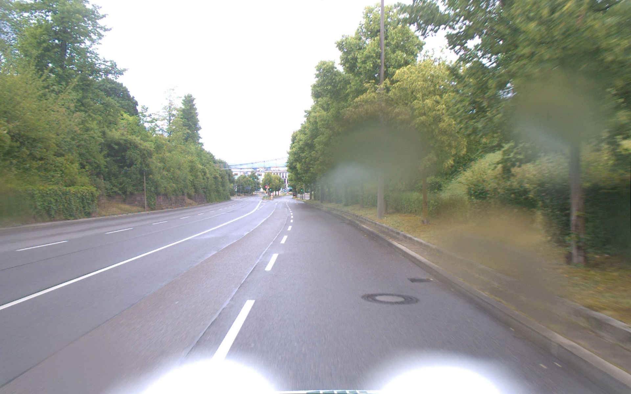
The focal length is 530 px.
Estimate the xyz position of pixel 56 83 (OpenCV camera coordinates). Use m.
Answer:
(-13.65, -5.41, 27.40)

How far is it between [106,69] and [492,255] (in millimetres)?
28718

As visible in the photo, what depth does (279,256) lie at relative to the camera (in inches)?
510

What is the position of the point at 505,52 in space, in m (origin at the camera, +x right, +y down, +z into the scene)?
(2.75, -1.99, 7.86)

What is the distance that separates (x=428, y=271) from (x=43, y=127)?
19603 millimetres

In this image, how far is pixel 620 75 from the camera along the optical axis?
5.96 meters

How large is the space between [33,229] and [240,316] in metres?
16.5

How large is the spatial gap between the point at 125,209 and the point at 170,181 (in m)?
12.1

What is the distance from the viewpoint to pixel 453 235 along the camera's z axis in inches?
562

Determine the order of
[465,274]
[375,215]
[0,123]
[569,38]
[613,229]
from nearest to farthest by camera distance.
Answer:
[569,38] < [613,229] < [465,274] < [0,123] < [375,215]

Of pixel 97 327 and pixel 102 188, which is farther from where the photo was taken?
pixel 102 188

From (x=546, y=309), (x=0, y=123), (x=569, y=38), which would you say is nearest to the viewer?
(x=569, y=38)

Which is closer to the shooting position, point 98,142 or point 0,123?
point 0,123

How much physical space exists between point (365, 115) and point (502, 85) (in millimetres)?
10018

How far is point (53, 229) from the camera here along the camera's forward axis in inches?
800

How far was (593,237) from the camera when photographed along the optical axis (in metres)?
8.87

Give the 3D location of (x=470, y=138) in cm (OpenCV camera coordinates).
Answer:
(249, -88, 882)

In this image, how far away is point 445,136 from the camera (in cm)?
1576

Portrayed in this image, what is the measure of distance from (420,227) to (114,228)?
1288 cm

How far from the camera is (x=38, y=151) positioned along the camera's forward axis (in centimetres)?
2340

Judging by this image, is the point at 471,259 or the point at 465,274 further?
the point at 471,259

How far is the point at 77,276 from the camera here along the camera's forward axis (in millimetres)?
9543

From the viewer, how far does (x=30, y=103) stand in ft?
73.3
